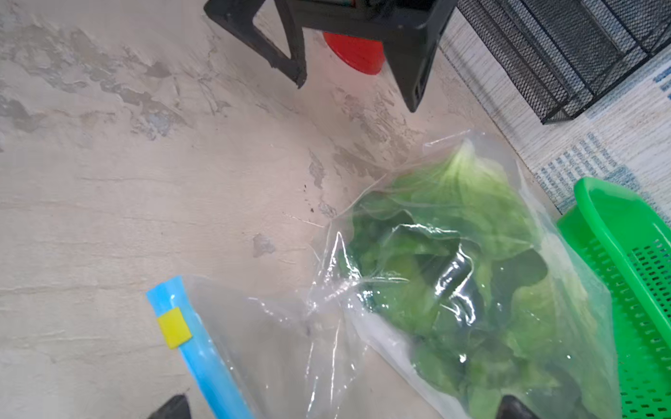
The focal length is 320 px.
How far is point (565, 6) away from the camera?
1.744 ft

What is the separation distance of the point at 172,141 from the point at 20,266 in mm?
111

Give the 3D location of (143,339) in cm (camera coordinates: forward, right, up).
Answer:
(16.1, -9.7, -6.2)

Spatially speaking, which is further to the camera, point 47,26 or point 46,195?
point 47,26

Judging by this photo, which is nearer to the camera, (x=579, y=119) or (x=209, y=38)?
(x=209, y=38)

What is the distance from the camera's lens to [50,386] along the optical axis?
136mm

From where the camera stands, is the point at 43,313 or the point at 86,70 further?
the point at 86,70

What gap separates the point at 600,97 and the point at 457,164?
432 millimetres

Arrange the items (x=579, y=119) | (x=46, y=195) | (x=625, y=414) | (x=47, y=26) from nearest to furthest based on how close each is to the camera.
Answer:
1. (x=46, y=195)
2. (x=47, y=26)
3. (x=625, y=414)
4. (x=579, y=119)

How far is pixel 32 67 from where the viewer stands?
0.213 meters

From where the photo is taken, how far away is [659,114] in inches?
18.57

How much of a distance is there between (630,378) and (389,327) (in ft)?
0.849

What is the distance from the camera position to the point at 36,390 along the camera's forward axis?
5.27 inches

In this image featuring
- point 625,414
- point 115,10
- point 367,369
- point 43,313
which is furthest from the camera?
point 625,414

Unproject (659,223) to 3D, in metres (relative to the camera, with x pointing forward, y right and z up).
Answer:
(0.446, 0.462, -0.019)

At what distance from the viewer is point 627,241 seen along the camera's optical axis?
463 millimetres

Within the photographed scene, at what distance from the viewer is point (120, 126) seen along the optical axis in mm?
221

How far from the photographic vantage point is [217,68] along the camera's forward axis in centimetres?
29.9

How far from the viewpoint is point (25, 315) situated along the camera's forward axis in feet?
0.477

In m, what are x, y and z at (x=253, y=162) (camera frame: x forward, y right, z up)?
(0.261, -0.064, 0.034)

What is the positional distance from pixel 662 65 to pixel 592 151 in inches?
5.08

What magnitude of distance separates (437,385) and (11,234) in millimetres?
268

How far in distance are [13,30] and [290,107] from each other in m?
0.192
